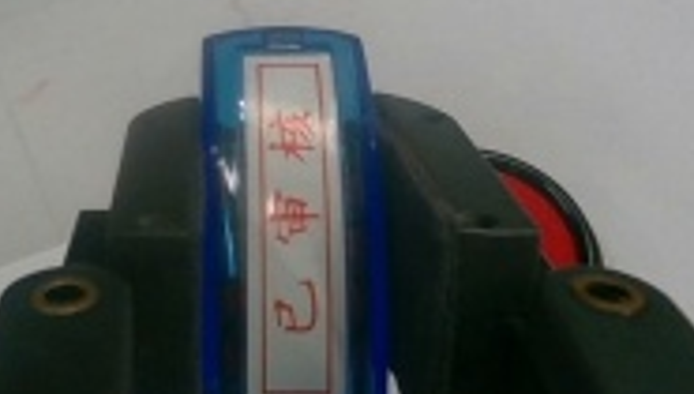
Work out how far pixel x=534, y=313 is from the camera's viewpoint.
About 7.7 cm
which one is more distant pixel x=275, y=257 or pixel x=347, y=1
Pixel x=347, y=1
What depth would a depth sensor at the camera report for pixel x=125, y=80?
About 27.5 cm
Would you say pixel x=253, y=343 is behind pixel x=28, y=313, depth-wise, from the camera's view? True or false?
True
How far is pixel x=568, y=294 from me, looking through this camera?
About 7.6 cm
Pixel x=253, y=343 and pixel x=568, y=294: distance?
About 3.2 cm
